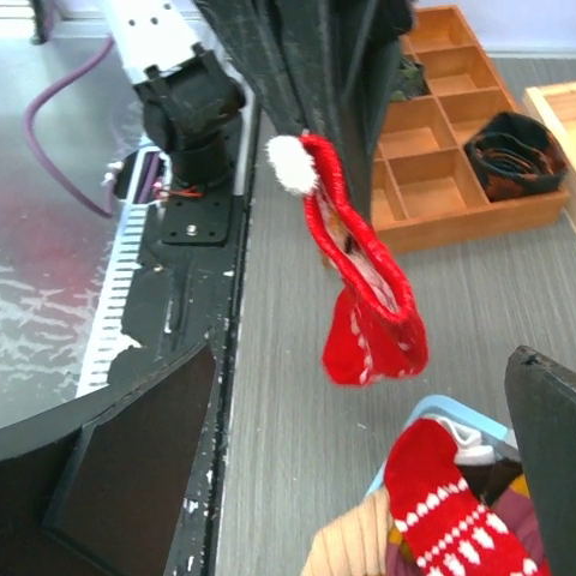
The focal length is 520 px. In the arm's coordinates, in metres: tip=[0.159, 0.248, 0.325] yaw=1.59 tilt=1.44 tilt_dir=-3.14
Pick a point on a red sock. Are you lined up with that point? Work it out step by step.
Red sock: pixel (465, 545)
Spot straight below the gripper: (333, 526)
Error right in the image: about 0.082 m
Error up in the image: about -0.025 m
Image right, in the arm's axes = (cos(yaw), sin(yaw)) = (cos(1.59), sin(1.59)) = (-0.019, 1.000)
Image up, in the arm's axes = (-sin(yaw), cos(yaw)) = (-1.000, -0.019)
Move = error right * image right + error up * image up = 0.082 * (-0.019, 1.000) + (-0.025) * (-1.000, -0.019) = (0.023, 0.082) m
Target = tip + move = (0.159, 0.248) + (0.023, 0.082) = (0.182, 0.330) m
Distance to move = sqrt(0.023^2 + 0.082^2) = 0.085 m
Lined up (within 0.02 m)? 0.085 >= 0.02, so no
